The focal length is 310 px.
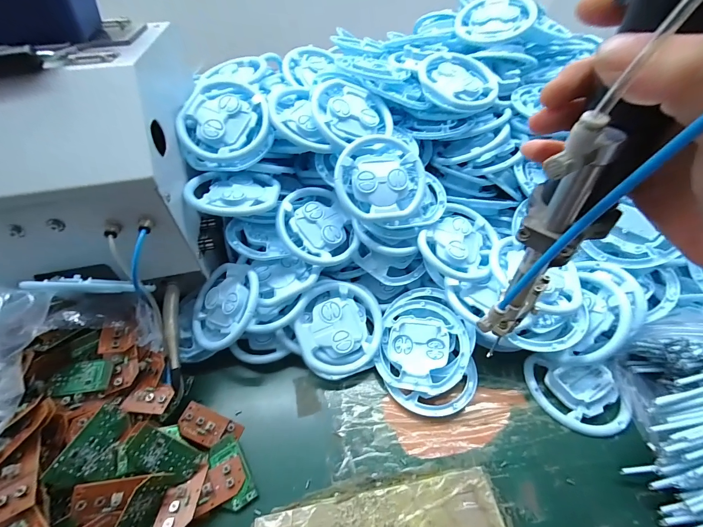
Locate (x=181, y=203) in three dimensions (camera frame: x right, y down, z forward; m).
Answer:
(-0.178, -0.063, 0.324)

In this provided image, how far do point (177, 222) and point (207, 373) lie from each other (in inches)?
7.19

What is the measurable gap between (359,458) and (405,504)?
5.8cm

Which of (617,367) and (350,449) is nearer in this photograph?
(350,449)

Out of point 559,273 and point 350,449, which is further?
point 559,273

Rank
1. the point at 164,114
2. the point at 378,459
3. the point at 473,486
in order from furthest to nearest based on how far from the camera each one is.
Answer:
1. the point at 164,114
2. the point at 378,459
3. the point at 473,486

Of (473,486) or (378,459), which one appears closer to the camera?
(473,486)

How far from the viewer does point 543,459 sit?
302 millimetres

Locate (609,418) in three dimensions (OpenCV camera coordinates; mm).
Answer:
(273, 164, 326)

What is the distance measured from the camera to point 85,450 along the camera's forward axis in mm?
256

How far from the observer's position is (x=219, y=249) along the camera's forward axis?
15.92 inches

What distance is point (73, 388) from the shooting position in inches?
11.49

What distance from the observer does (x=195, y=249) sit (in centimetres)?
34.6

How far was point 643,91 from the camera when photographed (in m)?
0.104

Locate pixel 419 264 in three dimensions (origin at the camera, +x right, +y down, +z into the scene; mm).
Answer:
(85, 1, 386)

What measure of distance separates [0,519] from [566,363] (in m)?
0.501

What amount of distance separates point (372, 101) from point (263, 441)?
419 mm

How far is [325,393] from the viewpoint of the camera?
0.347 meters

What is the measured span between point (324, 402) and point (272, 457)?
7.1 cm

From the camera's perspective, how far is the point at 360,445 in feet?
1.018

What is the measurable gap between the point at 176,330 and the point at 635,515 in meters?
0.468

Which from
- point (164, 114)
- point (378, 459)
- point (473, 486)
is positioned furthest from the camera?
point (164, 114)

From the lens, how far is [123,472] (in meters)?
0.258
